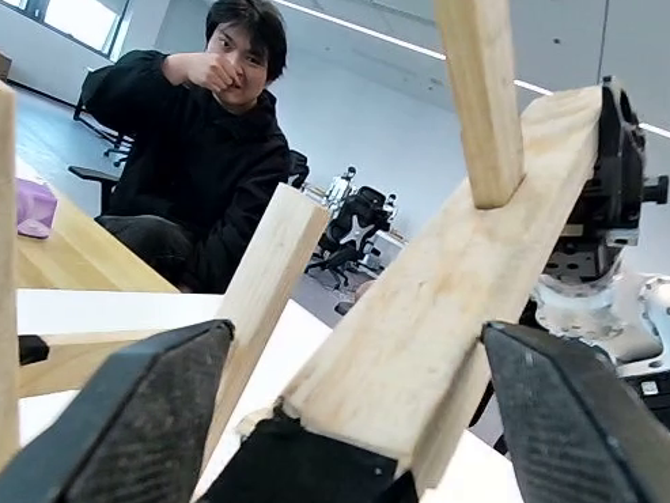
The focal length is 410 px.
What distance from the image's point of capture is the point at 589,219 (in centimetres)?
22.5

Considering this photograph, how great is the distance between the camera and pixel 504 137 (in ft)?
0.442

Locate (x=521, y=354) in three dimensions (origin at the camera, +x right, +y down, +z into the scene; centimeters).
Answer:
(3.6, 2.0, 7.6)

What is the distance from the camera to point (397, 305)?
121 millimetres

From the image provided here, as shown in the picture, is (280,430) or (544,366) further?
(280,430)

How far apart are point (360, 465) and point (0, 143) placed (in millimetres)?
132

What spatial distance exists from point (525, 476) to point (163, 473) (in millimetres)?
66

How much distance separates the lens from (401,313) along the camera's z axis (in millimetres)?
118

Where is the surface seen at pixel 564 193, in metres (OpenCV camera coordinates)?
(0.081, -0.020, 0.146)

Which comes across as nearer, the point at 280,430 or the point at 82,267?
the point at 280,430

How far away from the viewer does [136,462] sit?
0.059 metres

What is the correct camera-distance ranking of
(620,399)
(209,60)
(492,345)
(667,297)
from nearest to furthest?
(620,399), (492,345), (667,297), (209,60)

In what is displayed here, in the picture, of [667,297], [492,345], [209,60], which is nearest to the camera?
[492,345]

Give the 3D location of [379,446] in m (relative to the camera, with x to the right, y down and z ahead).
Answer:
(0.010, 0.044, 0.088)

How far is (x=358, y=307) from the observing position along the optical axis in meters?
0.124

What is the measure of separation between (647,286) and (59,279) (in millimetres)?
592

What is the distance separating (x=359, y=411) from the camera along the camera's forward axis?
9.6cm

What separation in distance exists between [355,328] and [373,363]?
0.014m

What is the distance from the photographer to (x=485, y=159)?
0.444ft

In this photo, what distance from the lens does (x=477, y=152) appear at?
0.445 feet

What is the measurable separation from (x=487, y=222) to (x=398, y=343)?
0.181 feet

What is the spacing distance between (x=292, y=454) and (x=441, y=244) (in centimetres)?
8.0

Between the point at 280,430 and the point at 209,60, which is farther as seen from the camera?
the point at 209,60
